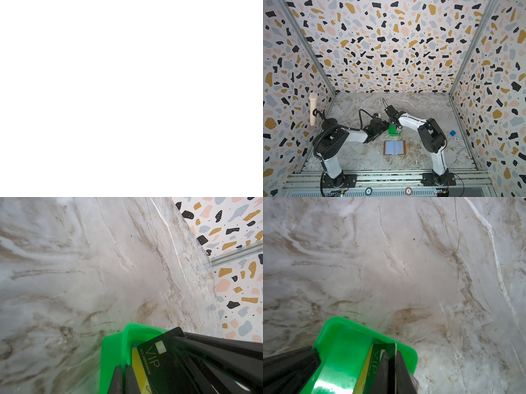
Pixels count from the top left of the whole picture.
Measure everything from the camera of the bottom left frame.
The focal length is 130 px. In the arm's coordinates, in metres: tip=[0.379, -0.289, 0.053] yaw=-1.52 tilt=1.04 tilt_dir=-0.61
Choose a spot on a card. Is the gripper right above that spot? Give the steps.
Card: at (153, 359)
Spot straight below the gripper: (102, 368)
Error right in the picture ~ 0.048 m
Error up in the picture ~ 0.004 m
Picture right, in the arm's axes = (cos(yaw), sin(yaw)) = (cos(-1.52), sin(-1.52)) = (0.051, -0.999)
Picture up, in the arm's axes = (-sin(yaw), cos(yaw)) = (0.999, 0.051)
Move = error right * picture right + error up * picture up = 0.048 * (0.051, -0.999) + 0.004 * (0.999, 0.051) = (0.006, -0.048) m
New position = tip + move = (0.379, -0.289) + (0.006, -0.048) = (0.385, -0.337) m
Length of the move = sqrt(0.006**2 + (-0.048)**2) = 0.048 m
Lined up (within 0.02 m)? 0.048 >= 0.02, so no
